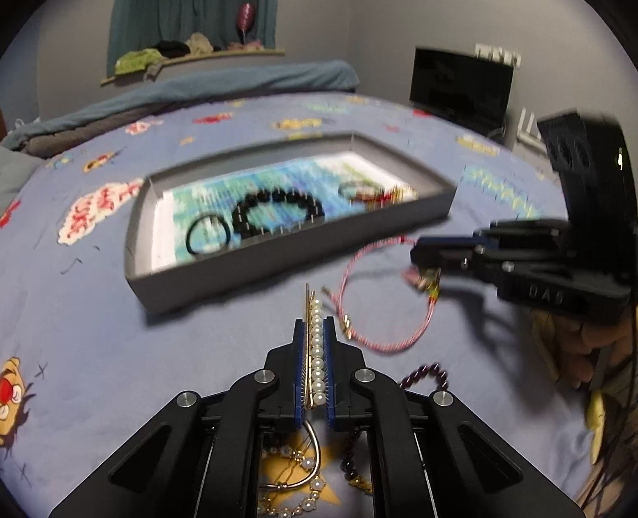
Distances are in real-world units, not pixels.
- Next, the distance between the spot at x=505, y=367 and the spot at x=135, y=348.
- around 23.9 cm
- Verify: the spot at x=398, y=57 has smaller depth from the camera than the spot at x=485, y=112.
- nope
- Could you estimate how far the spot at x=190, y=346 is from the camera?
- around 13.1 cm
- Which is nearer to the camera, would you say: the spot at x=217, y=225 or the spot at x=135, y=348?
- the spot at x=135, y=348
